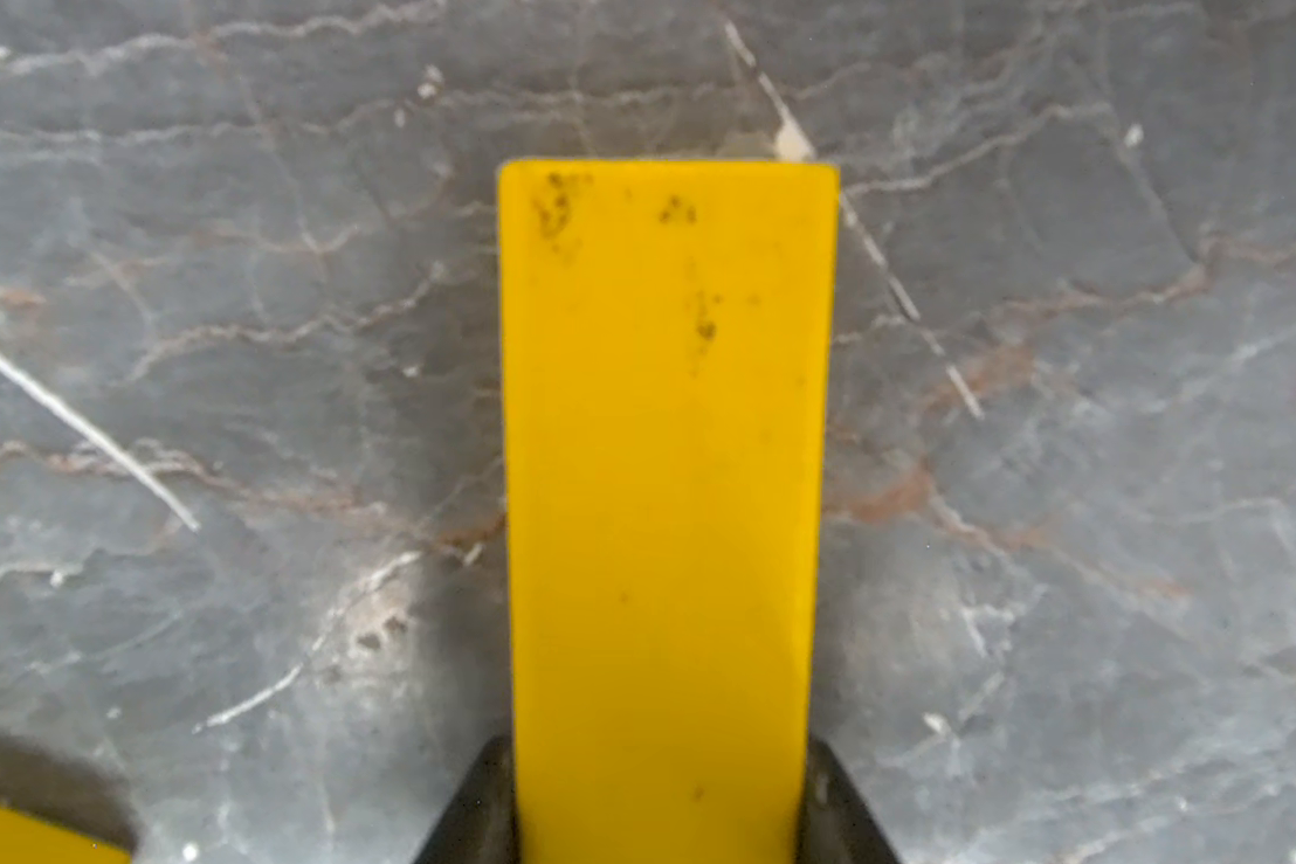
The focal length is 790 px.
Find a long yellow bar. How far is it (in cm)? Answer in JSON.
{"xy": [664, 409], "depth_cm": 6.9}
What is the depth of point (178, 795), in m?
0.093
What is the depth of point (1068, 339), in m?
0.086
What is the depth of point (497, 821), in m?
0.078
